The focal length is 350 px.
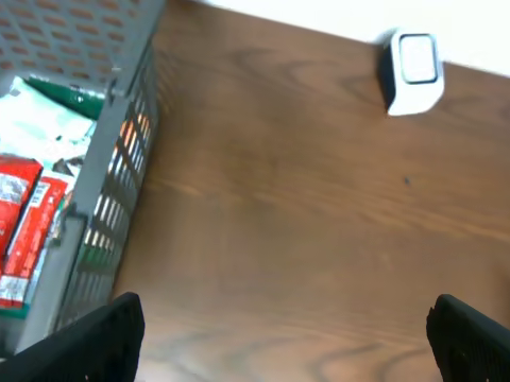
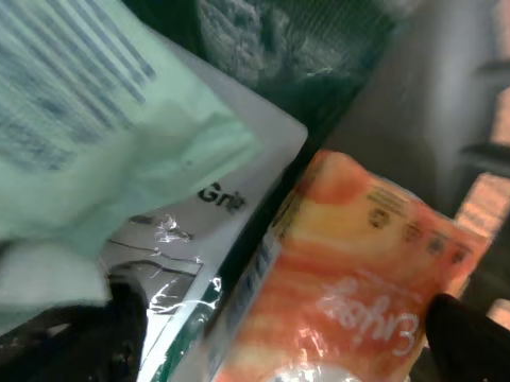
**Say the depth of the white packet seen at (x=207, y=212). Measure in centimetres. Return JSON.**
{"value_cm": 8.9}

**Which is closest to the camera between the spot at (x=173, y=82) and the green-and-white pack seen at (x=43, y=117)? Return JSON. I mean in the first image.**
{"value": "green-and-white pack seen at (x=43, y=117)"}

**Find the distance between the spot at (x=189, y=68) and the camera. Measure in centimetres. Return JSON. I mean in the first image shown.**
{"value_cm": 58.3}

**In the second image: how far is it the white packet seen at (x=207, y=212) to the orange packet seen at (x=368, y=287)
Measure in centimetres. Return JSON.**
{"value_cm": 4.4}

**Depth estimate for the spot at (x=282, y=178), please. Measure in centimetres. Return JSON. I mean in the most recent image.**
{"value_cm": 9.5}

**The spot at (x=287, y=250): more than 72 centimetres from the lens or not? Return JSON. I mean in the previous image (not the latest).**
{"value": false}

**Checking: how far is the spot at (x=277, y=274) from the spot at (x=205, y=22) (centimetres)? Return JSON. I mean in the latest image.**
{"value_cm": 5.8}

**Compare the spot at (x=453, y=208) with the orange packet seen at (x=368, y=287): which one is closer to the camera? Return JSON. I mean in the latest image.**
{"value": "orange packet seen at (x=368, y=287)"}

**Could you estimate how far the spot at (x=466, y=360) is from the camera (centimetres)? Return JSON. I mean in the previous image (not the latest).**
{"value_cm": 7.4}

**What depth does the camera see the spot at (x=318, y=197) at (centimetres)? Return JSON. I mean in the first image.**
{"value_cm": 54.2}

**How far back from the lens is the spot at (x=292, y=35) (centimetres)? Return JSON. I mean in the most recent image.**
{"value_cm": 8.2}

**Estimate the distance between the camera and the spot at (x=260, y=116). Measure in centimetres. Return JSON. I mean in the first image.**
{"value_cm": 57.2}

